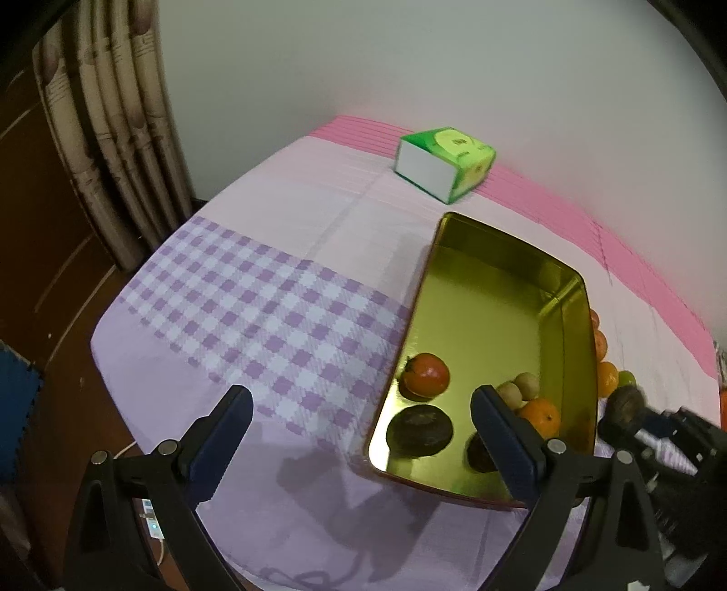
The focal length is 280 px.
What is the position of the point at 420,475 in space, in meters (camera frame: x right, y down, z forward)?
(0.042, 0.118, 0.170)

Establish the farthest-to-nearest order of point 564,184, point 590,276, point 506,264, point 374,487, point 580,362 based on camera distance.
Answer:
point 564,184 → point 590,276 → point 506,264 → point 580,362 → point 374,487

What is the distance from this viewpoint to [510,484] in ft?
0.22

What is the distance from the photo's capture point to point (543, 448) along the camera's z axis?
0.209ft

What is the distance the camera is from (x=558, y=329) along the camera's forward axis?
0.816ft

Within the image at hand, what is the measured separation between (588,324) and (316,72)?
63.3 centimetres

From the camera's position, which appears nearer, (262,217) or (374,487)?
(374,487)

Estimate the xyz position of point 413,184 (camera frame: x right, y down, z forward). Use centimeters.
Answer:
(7.2, -17.0, 35.2)

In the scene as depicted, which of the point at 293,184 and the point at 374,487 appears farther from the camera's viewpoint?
the point at 293,184

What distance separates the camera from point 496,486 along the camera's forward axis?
16.5cm

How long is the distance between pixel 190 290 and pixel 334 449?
0.19 m

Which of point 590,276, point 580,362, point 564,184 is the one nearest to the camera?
point 580,362

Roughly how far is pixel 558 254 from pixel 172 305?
475 mm

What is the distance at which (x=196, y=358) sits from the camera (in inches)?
7.83

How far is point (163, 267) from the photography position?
241 mm

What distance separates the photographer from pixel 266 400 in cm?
19.0

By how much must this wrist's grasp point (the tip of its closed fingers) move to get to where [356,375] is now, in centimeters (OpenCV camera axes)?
(-0.4, 1.5, 7.6)

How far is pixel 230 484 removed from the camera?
0.501 ft

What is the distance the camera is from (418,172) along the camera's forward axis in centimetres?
33.6

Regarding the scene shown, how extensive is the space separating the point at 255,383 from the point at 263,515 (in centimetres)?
10.0

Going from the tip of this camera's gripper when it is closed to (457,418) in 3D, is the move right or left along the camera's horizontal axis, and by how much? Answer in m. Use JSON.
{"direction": "right", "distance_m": 0.074}

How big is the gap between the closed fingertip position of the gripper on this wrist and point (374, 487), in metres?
0.09

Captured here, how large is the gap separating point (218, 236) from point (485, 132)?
1.556 ft

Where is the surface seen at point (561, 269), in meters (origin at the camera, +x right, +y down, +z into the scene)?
(0.213, -0.043, 0.241)

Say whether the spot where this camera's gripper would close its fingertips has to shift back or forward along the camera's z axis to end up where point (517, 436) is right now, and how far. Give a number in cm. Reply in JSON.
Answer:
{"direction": "back", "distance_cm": 5.9}

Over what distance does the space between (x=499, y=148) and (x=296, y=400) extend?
52.5cm
